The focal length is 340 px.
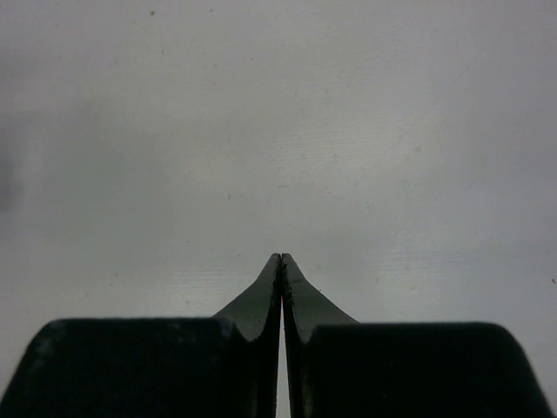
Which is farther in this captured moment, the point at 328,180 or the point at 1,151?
the point at 1,151

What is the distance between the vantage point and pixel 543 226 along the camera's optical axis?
1.159ft

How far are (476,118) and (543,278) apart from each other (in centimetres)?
18.2

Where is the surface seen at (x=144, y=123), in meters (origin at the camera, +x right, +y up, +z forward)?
(-0.167, 0.108, 0.402)

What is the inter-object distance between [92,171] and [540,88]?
1.662 feet

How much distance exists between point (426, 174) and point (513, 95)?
0.12 m

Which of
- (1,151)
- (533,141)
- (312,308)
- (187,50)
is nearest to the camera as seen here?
(312,308)

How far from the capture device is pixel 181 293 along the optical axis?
0.41 meters

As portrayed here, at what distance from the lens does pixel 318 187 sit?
0.38 meters

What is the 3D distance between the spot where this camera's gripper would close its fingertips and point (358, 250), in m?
0.24

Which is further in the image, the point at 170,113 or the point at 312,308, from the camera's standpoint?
the point at 170,113

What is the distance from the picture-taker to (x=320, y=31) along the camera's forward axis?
0.37 m

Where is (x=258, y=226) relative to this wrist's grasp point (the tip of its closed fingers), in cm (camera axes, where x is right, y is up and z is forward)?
(-2.9, 0.4, 24.1)

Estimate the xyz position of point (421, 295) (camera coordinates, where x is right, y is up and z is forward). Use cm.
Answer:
(14.9, -8.9, 37.2)

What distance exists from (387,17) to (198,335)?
1.359 feet

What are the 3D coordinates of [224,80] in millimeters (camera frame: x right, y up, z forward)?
(-70, 152, 388)

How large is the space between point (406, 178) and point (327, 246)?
11.2 centimetres

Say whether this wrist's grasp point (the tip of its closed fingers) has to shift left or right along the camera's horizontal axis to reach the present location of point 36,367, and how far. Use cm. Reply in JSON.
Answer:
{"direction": "left", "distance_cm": 2.2}

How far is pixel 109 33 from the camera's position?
0.40 meters

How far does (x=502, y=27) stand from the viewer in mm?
349

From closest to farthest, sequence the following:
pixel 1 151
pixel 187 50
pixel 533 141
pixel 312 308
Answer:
pixel 312 308, pixel 533 141, pixel 187 50, pixel 1 151

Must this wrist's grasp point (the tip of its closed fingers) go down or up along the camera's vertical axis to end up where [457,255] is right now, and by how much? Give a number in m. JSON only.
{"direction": "down", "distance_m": 0.026}

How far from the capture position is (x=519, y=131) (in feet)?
1.16

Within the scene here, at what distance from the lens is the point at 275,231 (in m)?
0.39

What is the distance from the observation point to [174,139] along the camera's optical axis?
39.8cm

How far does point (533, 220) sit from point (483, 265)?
69 millimetres
